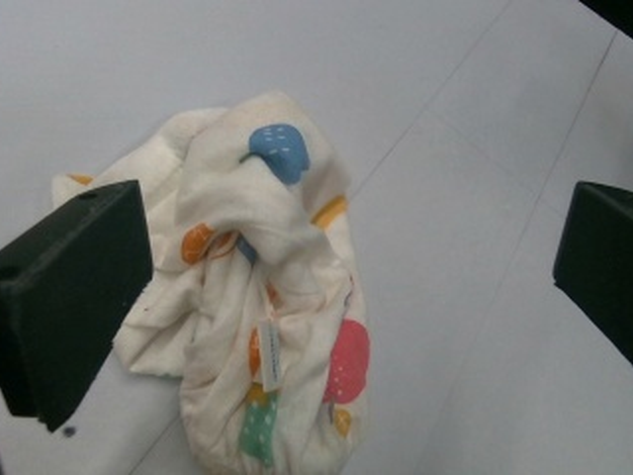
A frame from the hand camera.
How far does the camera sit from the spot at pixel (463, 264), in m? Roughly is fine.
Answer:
Depth: 0.23 meters.
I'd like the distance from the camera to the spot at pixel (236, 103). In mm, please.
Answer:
Estimated at 229 millimeters.
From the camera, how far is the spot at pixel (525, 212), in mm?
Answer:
It's 259 millimeters away.
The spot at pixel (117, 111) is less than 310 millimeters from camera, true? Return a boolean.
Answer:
True
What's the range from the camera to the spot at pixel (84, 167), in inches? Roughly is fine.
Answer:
The camera is 8 inches from the spot at pixel (84, 167).
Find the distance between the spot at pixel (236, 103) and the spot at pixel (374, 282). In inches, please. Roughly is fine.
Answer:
It's about 5 inches.
